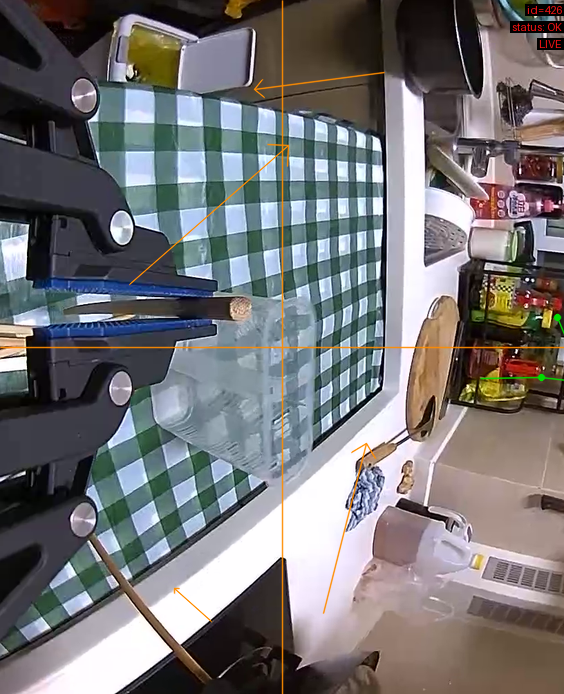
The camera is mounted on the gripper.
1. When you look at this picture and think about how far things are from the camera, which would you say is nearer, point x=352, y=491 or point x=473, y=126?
Point x=352, y=491
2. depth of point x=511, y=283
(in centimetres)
100.2 cm
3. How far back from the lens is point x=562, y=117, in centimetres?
90.7 cm
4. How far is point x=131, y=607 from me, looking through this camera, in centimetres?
36.3 cm
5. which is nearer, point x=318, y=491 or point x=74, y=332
Point x=74, y=332
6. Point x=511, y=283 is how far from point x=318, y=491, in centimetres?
77.7 cm
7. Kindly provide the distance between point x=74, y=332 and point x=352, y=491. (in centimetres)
71.4 cm
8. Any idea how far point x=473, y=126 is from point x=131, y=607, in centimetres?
132.5 cm
